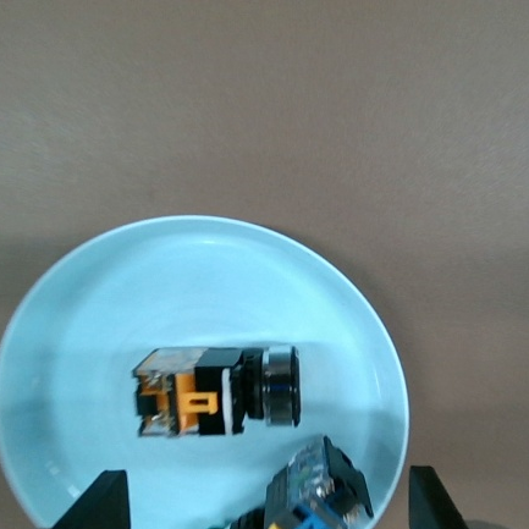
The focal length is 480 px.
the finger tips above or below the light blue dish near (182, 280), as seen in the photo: below
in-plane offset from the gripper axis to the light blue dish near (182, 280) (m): left 0.043 and up 0.066
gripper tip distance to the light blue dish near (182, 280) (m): 0.096
